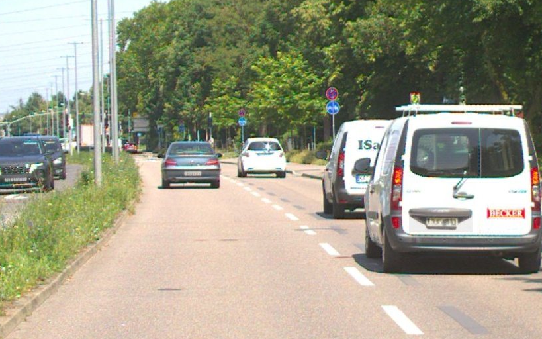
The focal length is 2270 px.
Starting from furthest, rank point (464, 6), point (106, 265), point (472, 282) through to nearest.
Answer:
1. point (464, 6)
2. point (106, 265)
3. point (472, 282)

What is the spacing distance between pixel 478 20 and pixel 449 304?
47048 mm

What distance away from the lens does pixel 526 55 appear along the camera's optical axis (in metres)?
76.6

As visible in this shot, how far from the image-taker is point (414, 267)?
24336 millimetres

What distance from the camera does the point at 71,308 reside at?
20.1 meters

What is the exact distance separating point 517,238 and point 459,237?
620 millimetres

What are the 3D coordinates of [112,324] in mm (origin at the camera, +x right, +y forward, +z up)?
(-1287, 18424, -1247)

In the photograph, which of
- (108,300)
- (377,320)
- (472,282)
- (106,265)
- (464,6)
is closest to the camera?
(377,320)

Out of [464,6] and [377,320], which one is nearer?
[377,320]

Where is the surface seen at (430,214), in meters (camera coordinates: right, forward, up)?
(1.69, 24.04, -0.48)

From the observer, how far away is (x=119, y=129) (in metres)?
51.0

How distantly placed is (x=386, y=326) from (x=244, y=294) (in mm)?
3736

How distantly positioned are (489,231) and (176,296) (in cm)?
402

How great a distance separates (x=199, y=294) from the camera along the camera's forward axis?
2182 centimetres

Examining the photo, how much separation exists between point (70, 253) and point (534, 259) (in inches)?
199

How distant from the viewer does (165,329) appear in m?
17.9

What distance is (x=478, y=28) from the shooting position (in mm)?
67034

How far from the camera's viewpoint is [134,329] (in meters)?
17.9

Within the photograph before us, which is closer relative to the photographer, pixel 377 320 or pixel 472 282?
pixel 377 320

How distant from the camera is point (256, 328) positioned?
17963 mm

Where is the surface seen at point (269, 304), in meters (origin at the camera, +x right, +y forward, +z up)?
(-0.02, 20.33, -1.20)

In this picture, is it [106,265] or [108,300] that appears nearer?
[108,300]

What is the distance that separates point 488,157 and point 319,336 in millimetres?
7116
